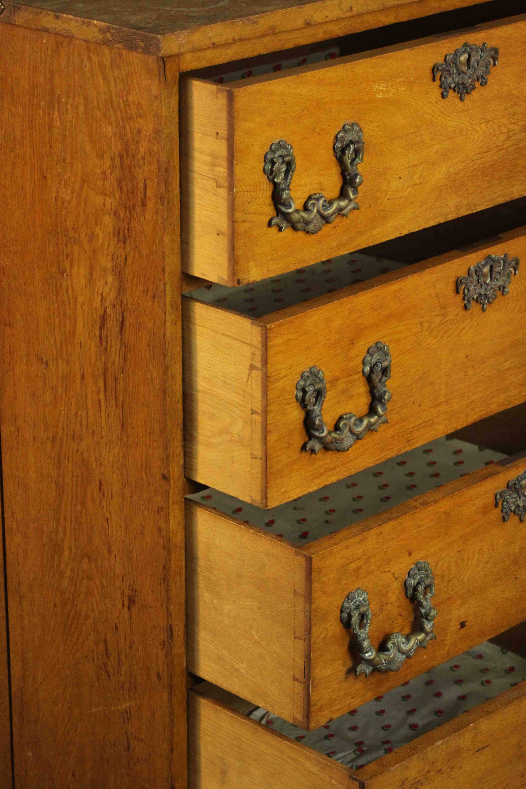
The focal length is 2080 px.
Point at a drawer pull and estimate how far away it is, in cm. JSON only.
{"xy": [396, 640], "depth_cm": 216.9}
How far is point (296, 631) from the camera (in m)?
2.082
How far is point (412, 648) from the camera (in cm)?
218.5
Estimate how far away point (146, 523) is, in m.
2.120
